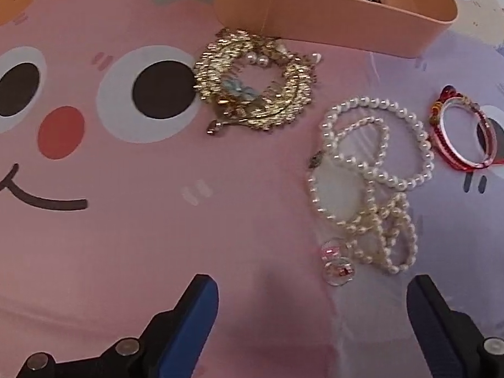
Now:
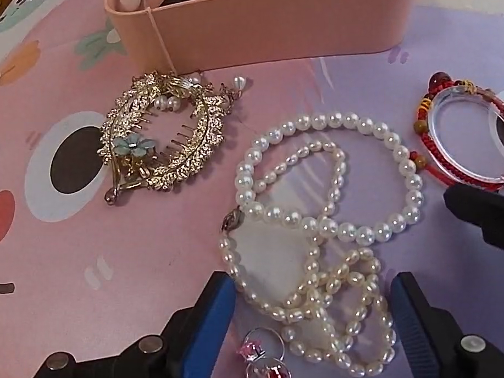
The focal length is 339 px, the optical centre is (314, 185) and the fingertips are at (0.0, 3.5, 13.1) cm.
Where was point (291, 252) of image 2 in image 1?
[355, 188]
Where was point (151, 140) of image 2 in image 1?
[250, 88]
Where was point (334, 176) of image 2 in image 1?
[382, 142]
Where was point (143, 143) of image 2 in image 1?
[246, 90]
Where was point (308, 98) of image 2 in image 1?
[362, 82]
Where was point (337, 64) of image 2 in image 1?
[381, 60]
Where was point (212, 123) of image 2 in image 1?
[301, 86]
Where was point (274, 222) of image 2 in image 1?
[346, 166]
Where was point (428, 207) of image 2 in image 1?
[434, 172]
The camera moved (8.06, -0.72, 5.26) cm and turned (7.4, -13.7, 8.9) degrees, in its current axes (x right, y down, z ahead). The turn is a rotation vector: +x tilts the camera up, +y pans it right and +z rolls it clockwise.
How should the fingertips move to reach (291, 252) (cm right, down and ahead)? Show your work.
Same point in image 1: (355, 188)
Lens distortion: small
Corrected for the turn = (355, 188) rotated by (-7.4, 13.7, -8.9) degrees = (445, 220)
Shift in x = 445 - 291 = 154 px
Pixels from centre = 445 - 314 = 131 px
Depth = (focal length · move right - pixels from centre · move ahead) / shift = (339 · 8.06 - 131 · 5.26) / 154 = (2732.34 - 689.06) / 154 = 2043.28 / 154 = 13.3 cm
Right of the camera = (x - centre x) · depth / focal length = (291 - 314) · 13.3 / 339 = -0.9 cm
Down from the camera = (y - centre y) · depth / focal length = (252 - 185) · 13.3 / 339 = 2.6 cm
From the fingertips = (right, down, depth) - fingertips = (-0.9, 2.6, 13.3) - (0.0, 3.5, 13.1) = (-0.9, -0.9, 0.2) cm
Between the fingers? yes
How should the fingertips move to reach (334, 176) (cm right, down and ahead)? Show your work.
Same point in image 1: (382, 142)
Lens distortion: small
Corrected for the turn = (382, 142) rotated by (-7.4, 13.7, -8.9) degrees = (466, 167)
Shift in x = 466 - 334 = 132 px
Pixels from centre = 466 - 314 = 152 px
Depth = (focal length · move right - pixels from centre · move ahead) / shift = (339 · 8.06 - 152 · 5.26) / 132 = (2732.34 - 799.52) / 132 = 1932.82 / 132 = 14.6 cm
Right of the camera = (x - centre x) · depth / focal length = (334 - 314) · 14.6 / 339 = 0.9 cm
Down from the camera = (y - centre y) · depth / focal length = (176 - 185) · 14.6 / 339 = -0.4 cm
From the fingertips = (right, down, depth) - fingertips = (0.9, -0.4, 14.6) - (0.0, 3.5, 13.1) = (0.9, -3.9, 1.5) cm
Between the fingers? no
